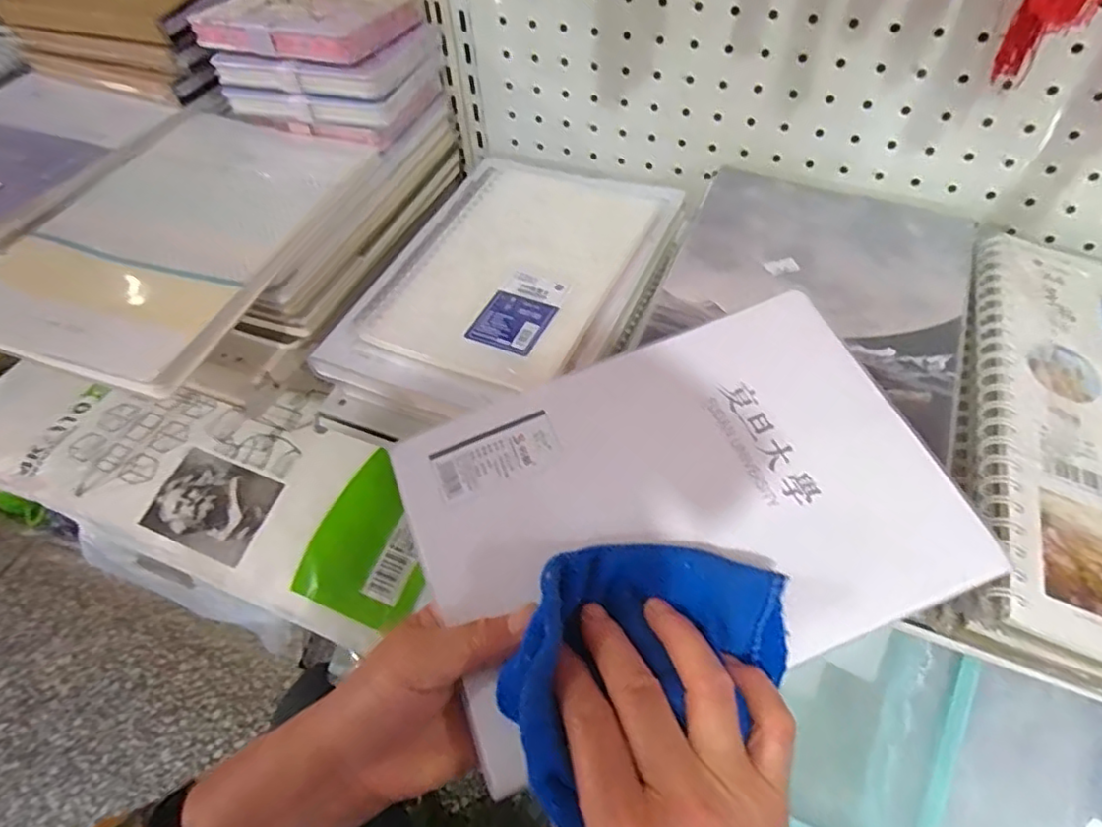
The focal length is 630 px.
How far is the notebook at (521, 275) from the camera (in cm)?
47.3
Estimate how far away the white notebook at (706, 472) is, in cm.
31.9
